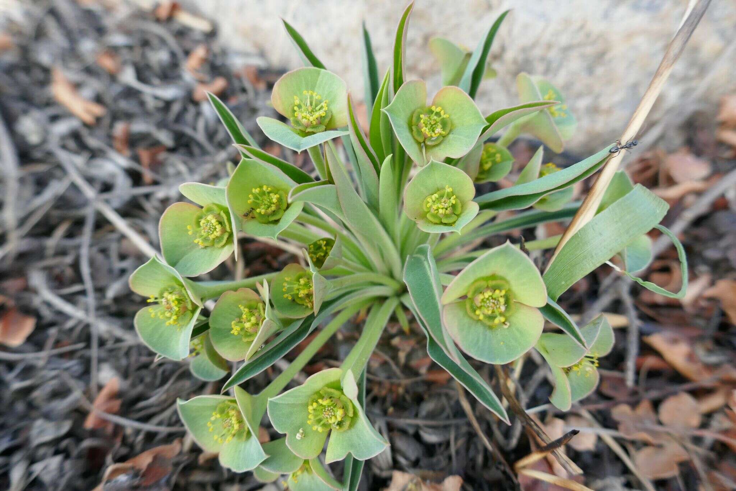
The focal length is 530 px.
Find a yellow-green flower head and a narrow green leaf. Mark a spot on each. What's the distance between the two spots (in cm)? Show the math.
Yellow-green flower head: pixel (490, 301), depth ≈ 9.9 cm
Narrow green leaf: pixel (604, 237), depth ≈ 10.4 cm
Difference in the image plane ≈ 2.6 cm
Depth difference = 10.4 - 9.9 = 0.5 cm
Straight-line distance = √(difference in the image plane² + depth difference²) = √(2.6² + 0.5²) = 2.6 cm
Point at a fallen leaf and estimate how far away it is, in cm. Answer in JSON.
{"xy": [74, 99], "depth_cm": 20.5}
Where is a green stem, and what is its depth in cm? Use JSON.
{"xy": [311, 350], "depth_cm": 13.2}
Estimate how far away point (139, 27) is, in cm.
23.0
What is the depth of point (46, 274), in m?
0.17
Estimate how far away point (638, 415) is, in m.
0.14
